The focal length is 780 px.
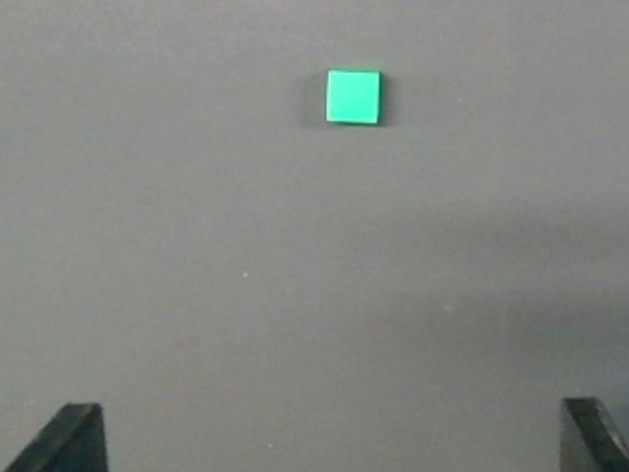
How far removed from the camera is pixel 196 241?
612mm

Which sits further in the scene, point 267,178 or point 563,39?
point 267,178

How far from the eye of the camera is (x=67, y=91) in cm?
59.2

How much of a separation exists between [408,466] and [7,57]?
0.442 metres

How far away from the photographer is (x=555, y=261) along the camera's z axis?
0.586m

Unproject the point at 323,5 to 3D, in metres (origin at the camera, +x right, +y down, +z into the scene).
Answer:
(0.007, -0.167, 0.555)

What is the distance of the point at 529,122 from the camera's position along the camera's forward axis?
56.1 centimetres

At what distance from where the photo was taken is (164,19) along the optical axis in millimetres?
570

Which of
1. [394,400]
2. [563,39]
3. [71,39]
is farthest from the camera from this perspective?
[394,400]

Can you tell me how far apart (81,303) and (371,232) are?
0.768 feet

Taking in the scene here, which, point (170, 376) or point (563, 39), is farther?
point (170, 376)

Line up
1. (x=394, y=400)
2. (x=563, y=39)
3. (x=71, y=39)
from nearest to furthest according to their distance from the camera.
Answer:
(x=563, y=39), (x=71, y=39), (x=394, y=400)

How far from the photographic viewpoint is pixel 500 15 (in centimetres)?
54.4

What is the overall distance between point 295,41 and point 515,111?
170 mm

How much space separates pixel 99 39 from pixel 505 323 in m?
0.373

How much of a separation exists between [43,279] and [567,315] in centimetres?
40.7

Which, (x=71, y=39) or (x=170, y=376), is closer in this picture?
(x=71, y=39)

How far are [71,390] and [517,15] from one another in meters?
0.453

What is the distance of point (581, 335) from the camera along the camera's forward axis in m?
0.598

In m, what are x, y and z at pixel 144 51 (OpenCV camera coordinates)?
(-0.125, -0.136, 0.578)

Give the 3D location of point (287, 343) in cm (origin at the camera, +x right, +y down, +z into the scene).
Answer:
(-2.0, 8.3, 62.6)

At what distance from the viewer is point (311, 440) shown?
64.4cm

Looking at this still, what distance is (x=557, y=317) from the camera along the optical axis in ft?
1.959
